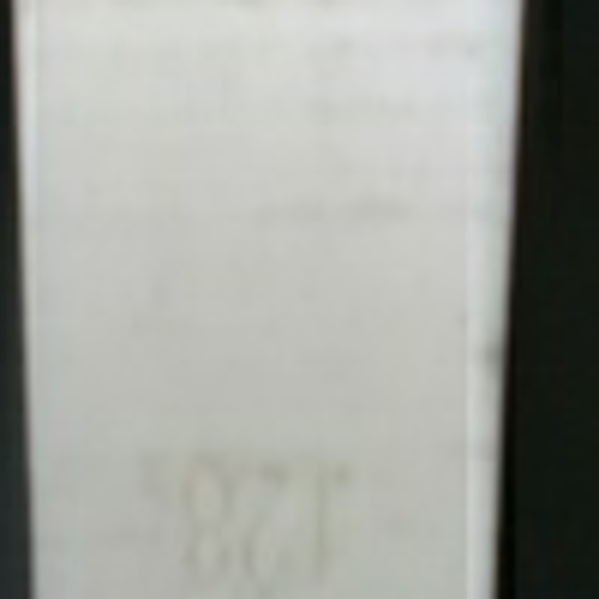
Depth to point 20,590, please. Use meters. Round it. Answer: 0.11 meters
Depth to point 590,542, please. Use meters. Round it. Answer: 0.13 meters
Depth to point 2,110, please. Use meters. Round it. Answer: 0.09 meters
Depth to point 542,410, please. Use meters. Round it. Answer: 0.12 meters
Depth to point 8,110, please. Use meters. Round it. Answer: 0.09 meters
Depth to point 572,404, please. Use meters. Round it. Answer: 0.12 meters
